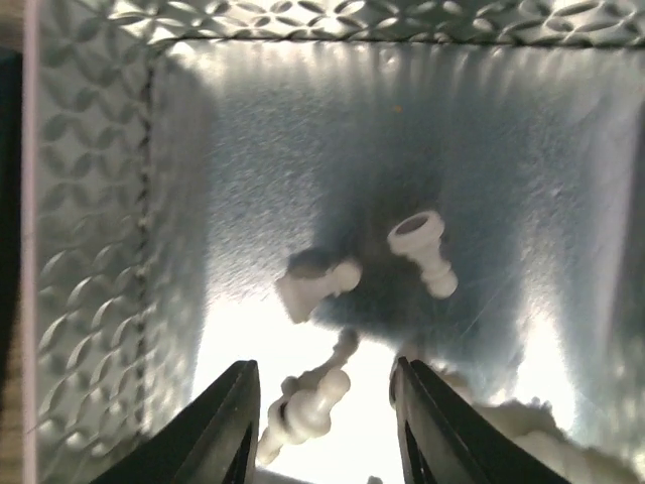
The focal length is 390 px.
The surface at (399, 87) lies at roughly 0.117 metres from the camera.
Comparing the surface at (244, 169) and the surface at (432, 429), the smaller distance from the camera belongs to the surface at (432, 429).
Depth comparison of the surface at (351, 126) and the surface at (222, 410): the farther is the surface at (351, 126).
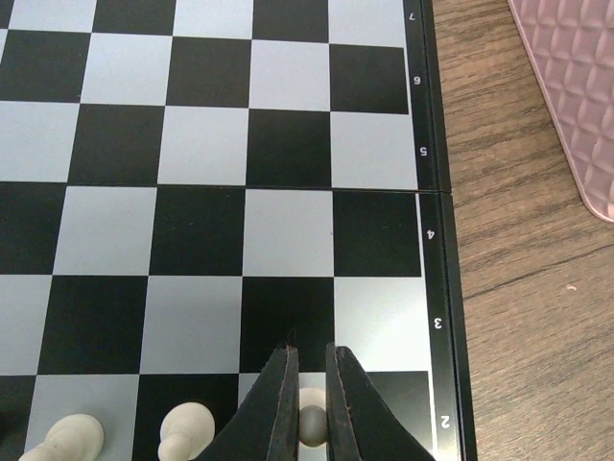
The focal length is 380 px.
The surface at (294, 240) lies at roughly 0.133 metres from the camera.
